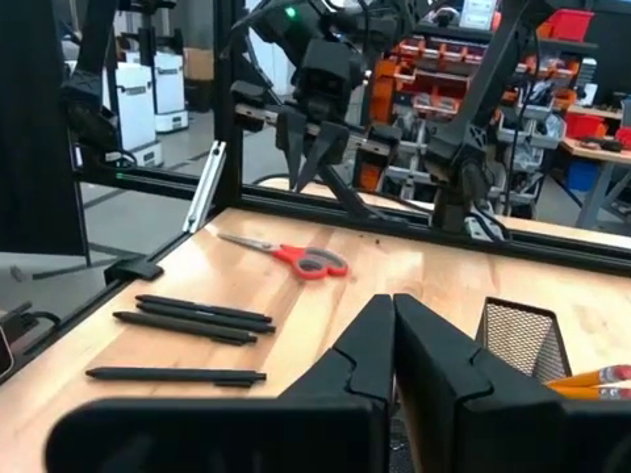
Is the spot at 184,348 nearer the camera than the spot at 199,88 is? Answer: yes
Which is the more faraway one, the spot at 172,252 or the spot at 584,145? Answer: I'd go with the spot at 584,145.
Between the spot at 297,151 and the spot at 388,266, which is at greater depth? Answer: I think the spot at 388,266.
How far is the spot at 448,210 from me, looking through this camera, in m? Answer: Close to 0.631 meters.
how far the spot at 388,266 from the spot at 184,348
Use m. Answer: It's about 0.283 meters.
